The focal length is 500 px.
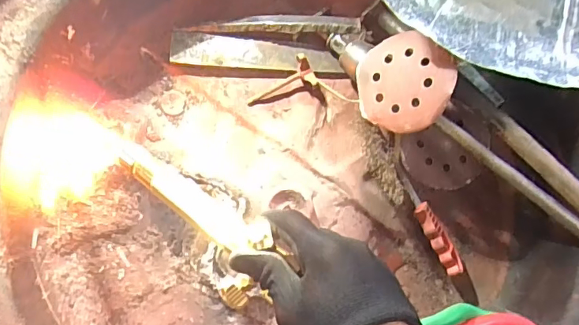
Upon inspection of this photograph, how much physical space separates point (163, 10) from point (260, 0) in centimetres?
12.5

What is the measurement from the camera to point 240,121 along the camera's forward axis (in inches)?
24.54

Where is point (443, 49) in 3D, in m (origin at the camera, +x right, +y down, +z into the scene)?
(0.166, -0.122, 0.536)

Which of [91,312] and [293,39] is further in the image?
[293,39]

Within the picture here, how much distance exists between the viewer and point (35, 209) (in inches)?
21.50

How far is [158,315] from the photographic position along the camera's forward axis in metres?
0.593

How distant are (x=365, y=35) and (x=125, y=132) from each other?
1.100 feet

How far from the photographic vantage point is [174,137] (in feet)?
2.030

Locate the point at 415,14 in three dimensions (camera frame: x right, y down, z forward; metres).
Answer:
(0.130, -0.153, 0.514)

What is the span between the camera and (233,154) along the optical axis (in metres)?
0.614

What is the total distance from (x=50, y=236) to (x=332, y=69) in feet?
1.277

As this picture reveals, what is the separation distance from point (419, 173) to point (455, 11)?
21.0cm

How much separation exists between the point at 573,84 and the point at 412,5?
0.613ft

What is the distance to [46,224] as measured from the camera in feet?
1.832

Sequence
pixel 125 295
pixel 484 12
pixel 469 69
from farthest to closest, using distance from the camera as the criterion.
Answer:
pixel 469 69 > pixel 125 295 > pixel 484 12

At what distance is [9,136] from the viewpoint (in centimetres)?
52.6

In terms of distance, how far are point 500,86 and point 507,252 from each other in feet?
0.698

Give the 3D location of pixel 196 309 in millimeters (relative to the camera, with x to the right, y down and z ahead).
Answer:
(-112, 177, 599)

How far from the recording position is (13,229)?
49.4cm

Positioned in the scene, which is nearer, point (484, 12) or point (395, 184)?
point (484, 12)

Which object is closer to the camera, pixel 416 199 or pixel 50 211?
pixel 50 211

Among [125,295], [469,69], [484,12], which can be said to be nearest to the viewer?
[484,12]

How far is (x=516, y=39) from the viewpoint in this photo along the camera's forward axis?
0.528 metres
